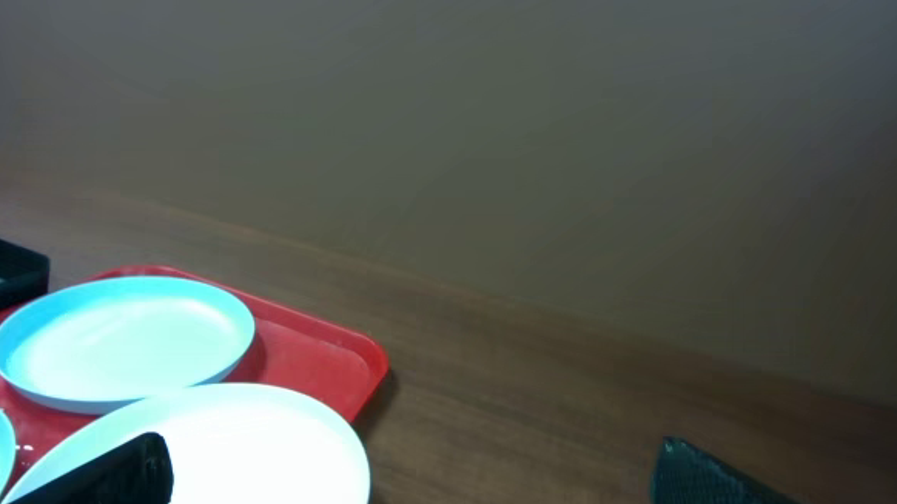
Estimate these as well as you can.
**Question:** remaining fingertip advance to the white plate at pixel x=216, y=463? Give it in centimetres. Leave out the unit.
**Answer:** 16.6

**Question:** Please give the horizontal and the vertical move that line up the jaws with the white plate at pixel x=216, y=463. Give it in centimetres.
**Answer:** 12.5 left, 16.9 down

